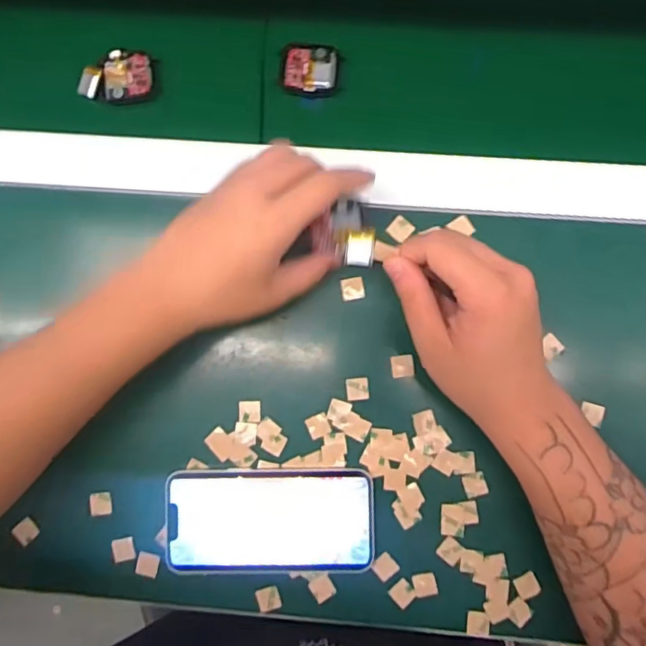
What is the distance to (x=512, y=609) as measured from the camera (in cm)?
38.9

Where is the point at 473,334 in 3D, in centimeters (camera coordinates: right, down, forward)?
(8.3, 0.6, 30.4)

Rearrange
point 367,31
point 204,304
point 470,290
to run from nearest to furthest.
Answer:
point 470,290, point 204,304, point 367,31

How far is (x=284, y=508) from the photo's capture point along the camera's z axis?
39.6 cm

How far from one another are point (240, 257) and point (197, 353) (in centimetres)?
11.6

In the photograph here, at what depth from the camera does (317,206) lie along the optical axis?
1.088 feet

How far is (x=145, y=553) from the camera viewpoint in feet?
1.328

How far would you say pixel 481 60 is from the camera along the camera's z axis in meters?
0.495

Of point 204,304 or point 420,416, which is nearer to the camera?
point 204,304

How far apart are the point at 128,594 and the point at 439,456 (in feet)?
0.816

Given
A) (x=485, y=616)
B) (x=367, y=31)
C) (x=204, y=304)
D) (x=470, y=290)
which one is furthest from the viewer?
(x=367, y=31)

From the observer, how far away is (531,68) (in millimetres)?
484

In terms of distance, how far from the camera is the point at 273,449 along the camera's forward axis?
400 mm

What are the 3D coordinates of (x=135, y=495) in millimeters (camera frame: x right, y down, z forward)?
(-139, 127, 408)

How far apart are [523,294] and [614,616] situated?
199mm

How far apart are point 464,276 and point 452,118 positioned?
0.902 ft

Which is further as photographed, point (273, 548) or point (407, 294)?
point (273, 548)

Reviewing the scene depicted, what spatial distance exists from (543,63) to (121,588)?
21.47 inches

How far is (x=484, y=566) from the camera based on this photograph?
391mm

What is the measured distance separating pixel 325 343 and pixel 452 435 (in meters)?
0.112

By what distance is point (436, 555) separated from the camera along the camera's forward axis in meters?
0.393

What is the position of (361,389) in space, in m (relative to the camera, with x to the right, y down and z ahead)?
(0.028, 0.048, 0.400)

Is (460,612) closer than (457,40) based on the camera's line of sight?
Yes
